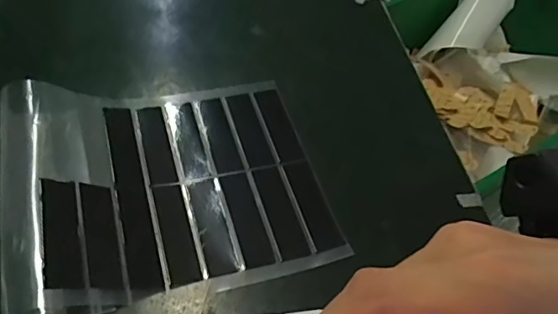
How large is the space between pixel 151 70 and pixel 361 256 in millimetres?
212

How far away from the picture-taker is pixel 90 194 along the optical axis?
0.988 feet

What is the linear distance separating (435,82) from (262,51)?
17.68 inches

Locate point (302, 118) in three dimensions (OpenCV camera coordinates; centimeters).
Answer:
(1.6, -2.8, 37.8)

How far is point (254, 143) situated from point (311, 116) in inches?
1.98

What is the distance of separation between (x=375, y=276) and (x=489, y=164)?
0.555 m

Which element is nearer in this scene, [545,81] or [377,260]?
[377,260]

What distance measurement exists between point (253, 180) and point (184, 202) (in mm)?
48

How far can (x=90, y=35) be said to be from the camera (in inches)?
16.55

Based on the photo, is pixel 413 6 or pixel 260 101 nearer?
pixel 260 101

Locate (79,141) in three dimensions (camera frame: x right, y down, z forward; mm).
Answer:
(-132, -10, 335)

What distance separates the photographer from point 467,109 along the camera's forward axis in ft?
2.495

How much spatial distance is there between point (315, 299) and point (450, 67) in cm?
60.0

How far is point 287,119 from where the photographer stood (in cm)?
37.8

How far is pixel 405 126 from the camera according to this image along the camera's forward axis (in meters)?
0.376

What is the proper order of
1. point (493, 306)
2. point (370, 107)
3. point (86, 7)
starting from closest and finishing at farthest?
point (493, 306)
point (370, 107)
point (86, 7)

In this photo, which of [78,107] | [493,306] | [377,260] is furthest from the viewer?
[78,107]

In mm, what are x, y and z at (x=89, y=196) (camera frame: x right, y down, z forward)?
(-113, 23, 300)

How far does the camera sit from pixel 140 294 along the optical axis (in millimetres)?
279

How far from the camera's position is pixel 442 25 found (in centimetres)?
81.8

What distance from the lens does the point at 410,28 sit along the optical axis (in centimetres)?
81.4

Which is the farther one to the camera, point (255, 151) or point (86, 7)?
point (86, 7)

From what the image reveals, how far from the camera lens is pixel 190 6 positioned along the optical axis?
1.453 feet
